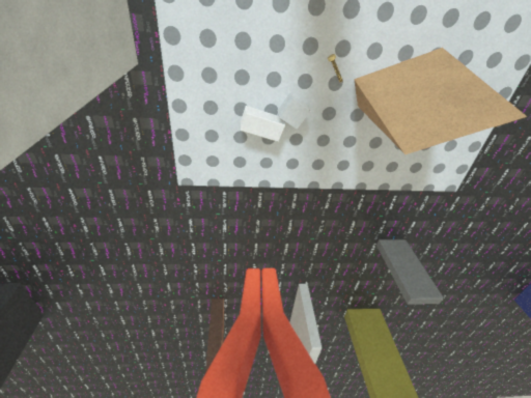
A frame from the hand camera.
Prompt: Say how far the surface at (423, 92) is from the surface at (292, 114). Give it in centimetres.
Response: 16.8 centimeters

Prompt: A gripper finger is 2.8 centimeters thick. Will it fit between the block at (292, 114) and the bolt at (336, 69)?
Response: Yes

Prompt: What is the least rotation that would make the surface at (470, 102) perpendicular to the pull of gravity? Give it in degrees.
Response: 75 degrees

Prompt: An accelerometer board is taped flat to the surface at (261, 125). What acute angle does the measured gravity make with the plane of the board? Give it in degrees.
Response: 90 degrees

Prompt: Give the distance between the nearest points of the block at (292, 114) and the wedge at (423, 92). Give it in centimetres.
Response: 7.5 centimeters

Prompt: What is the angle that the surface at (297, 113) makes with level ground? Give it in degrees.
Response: 0 degrees

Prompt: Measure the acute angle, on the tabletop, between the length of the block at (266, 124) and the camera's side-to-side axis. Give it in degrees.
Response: 20 degrees

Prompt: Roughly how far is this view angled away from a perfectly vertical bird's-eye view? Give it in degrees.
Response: 37 degrees

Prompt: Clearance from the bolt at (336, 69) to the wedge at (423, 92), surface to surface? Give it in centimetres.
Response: 1.8 centimeters

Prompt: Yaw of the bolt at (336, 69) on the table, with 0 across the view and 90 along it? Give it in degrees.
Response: 59 degrees

